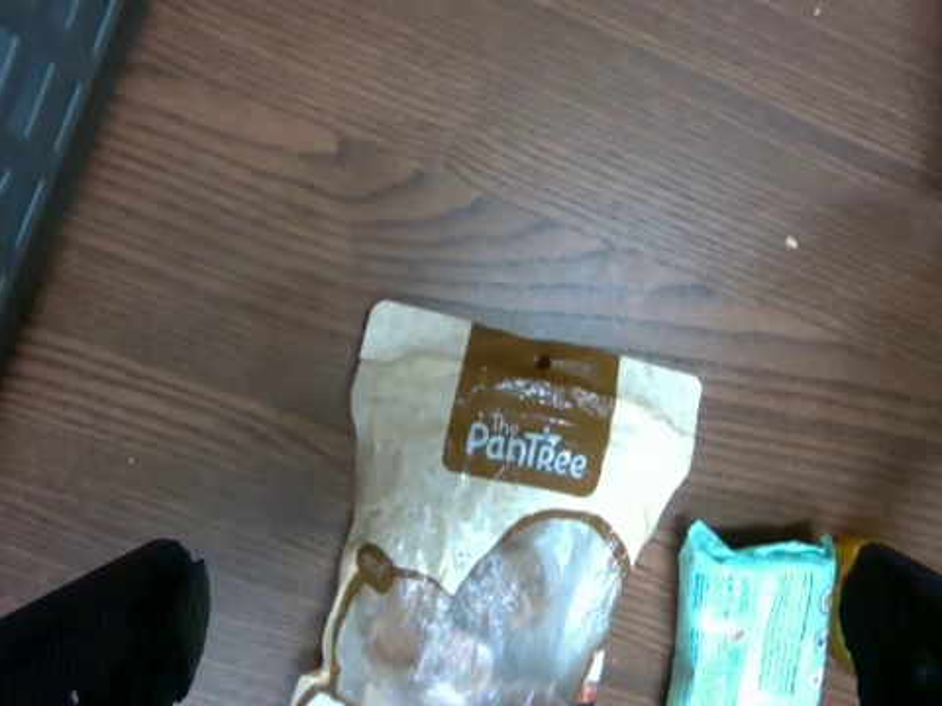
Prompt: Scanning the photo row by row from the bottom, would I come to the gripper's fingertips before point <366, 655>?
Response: No.

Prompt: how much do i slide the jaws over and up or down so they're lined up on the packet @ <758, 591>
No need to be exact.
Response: You point straight at the packet @ <758, 591> after moving 12 cm right and 15 cm down.

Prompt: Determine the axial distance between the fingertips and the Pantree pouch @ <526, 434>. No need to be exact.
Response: Projected onto the approach axis, the distance from the fingertips to the Pantree pouch @ <526, 434> comes to 16 cm.

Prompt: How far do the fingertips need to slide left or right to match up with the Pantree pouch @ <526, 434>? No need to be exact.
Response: The lateral move that lines the hand up with the Pantree pouch @ <526, 434> is 1 cm right.

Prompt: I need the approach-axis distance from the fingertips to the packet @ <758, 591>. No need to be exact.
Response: The packet @ <758, 591> lies ahead of the gripper tips, along the gripper axis, by 14 cm.

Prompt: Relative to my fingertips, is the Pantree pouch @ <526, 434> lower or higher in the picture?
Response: The Pantree pouch @ <526, 434> is higher in the picture.

